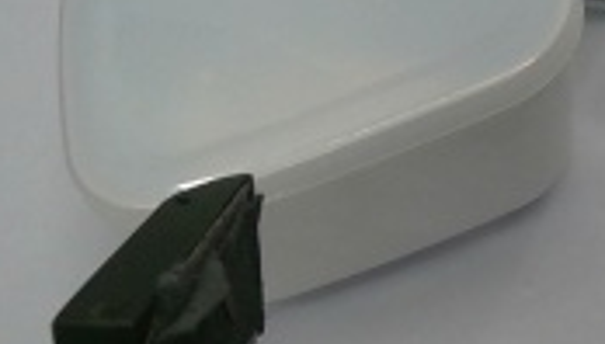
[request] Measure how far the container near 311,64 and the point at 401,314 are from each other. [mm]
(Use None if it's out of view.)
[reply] I'd say 74 mm.
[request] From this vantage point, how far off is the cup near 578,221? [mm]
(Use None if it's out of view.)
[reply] None
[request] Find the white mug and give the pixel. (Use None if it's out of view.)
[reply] None
